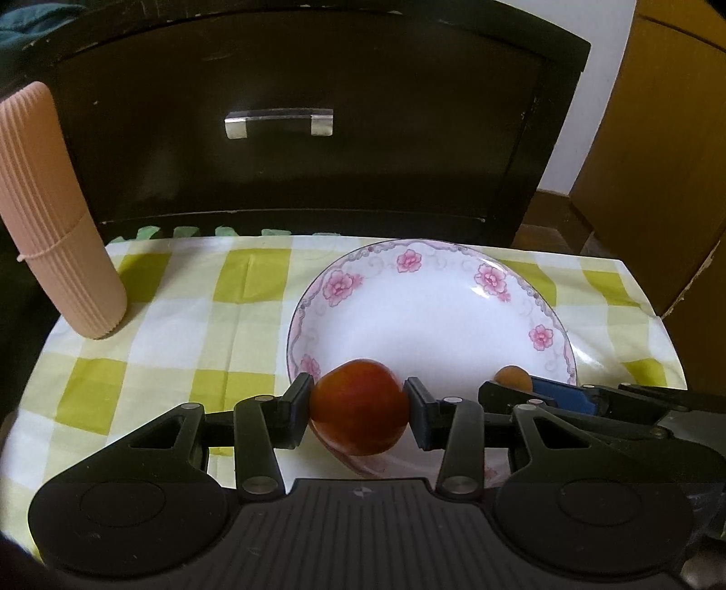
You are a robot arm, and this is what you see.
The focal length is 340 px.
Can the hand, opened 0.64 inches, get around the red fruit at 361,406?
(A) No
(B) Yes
A

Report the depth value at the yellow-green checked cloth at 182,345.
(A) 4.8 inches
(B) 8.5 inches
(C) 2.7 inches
B

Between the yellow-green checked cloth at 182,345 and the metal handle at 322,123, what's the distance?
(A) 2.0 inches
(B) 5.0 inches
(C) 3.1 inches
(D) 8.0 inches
D

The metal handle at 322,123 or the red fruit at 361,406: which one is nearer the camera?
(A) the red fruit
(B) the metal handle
A

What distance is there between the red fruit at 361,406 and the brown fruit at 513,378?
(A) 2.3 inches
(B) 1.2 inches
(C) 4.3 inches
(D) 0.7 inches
C

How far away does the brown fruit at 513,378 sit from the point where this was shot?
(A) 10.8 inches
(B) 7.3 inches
B

